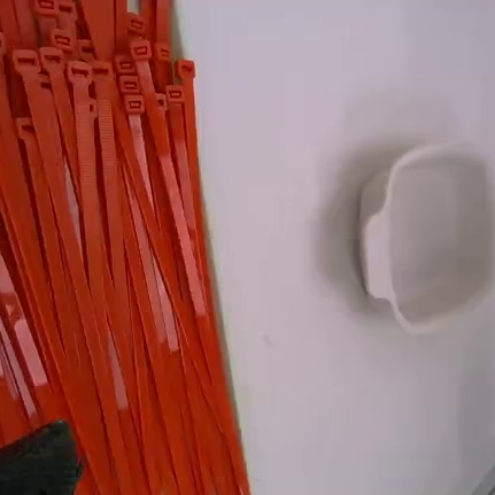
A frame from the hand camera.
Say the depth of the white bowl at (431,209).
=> 0.424 m.
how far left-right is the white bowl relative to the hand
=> Right by 0.129 m.
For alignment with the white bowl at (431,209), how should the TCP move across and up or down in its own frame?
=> Right by 0.129 m and down by 0.054 m.
